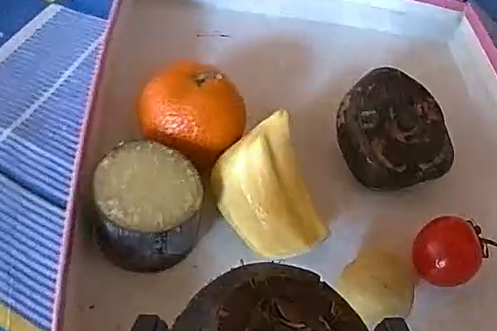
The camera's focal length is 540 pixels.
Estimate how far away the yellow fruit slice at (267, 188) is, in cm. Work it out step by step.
Actual size ~ 3.1 cm
Edge pixels: (216, 206), (303, 177)
Apparent size = sqrt((303 - 216)**2 + (206 - 177)**2) = 92 px
Depth = focal length * actual size / apparent size = 540 * 3.1 / 92 = 18.2 cm
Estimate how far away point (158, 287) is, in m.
0.17
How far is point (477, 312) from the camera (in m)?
0.19
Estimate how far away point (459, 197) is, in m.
0.23
